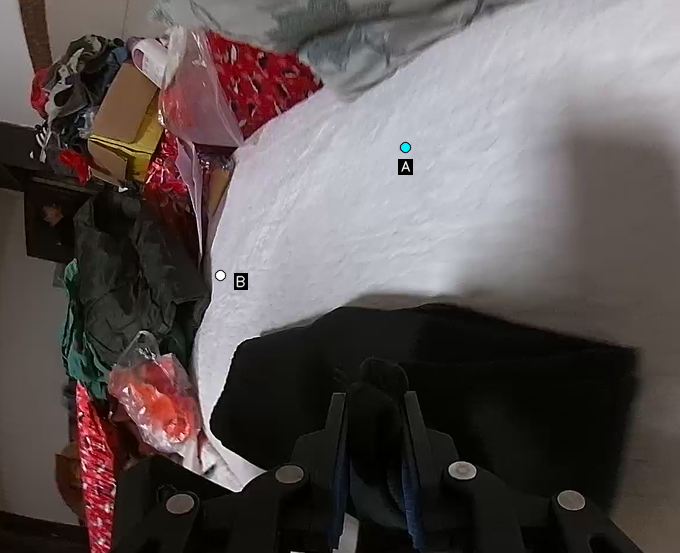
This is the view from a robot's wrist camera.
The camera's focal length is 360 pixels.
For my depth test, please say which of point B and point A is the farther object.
point B
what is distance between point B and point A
44.9 centimetres
